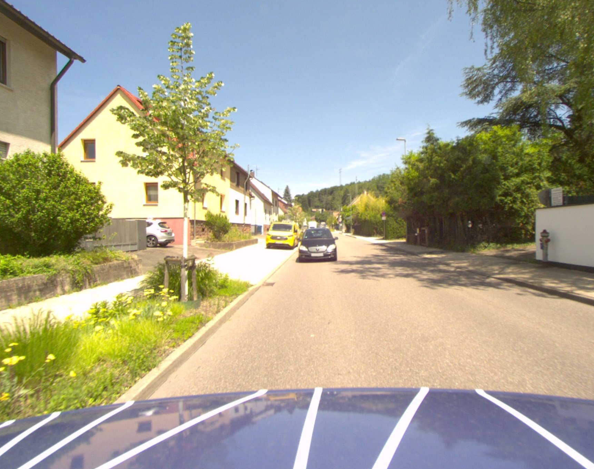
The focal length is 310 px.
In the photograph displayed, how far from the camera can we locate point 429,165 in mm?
14522

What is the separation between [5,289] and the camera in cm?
607

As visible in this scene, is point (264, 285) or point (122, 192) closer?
point (264, 285)

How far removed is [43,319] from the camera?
599 centimetres

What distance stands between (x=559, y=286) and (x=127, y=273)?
1138 centimetres

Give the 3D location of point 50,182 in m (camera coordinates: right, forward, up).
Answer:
(-5.83, 7.98, 1.24)

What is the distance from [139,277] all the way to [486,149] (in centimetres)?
1522

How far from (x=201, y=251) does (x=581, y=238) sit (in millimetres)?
17535

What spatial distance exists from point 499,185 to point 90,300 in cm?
1570

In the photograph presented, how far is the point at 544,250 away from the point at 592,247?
1298 mm

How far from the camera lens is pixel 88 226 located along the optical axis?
8.55m

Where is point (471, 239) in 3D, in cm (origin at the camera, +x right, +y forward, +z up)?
(837, 1433, -26)

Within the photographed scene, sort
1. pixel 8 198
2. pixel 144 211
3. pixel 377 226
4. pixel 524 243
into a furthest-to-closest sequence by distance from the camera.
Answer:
pixel 377 226 → pixel 144 211 → pixel 524 243 → pixel 8 198

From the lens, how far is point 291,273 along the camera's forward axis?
12.0 metres

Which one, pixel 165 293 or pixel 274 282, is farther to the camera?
pixel 274 282

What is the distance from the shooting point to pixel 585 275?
7.60m

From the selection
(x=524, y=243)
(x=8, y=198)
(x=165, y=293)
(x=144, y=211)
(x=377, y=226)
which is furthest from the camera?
(x=377, y=226)

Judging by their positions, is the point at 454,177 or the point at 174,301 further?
the point at 454,177

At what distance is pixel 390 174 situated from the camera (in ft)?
79.9

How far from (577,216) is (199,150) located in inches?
375

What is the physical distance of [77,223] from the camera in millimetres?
7999

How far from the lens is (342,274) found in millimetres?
10890

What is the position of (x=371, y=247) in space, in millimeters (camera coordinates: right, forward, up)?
(5885, 23922, -986)
